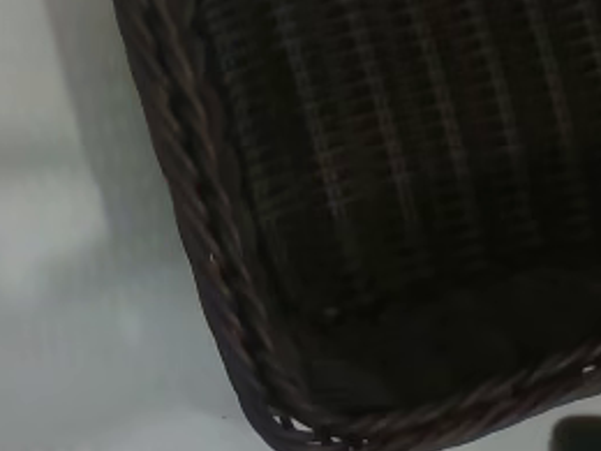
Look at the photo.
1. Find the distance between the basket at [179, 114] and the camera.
approximately 39.0 cm
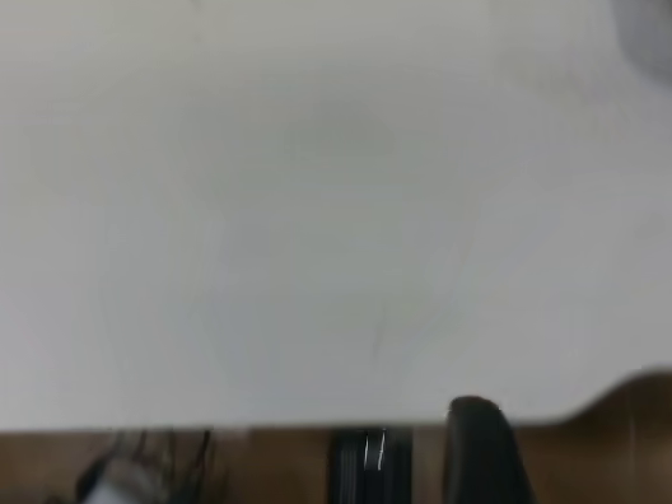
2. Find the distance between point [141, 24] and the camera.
approximately 44.0 cm
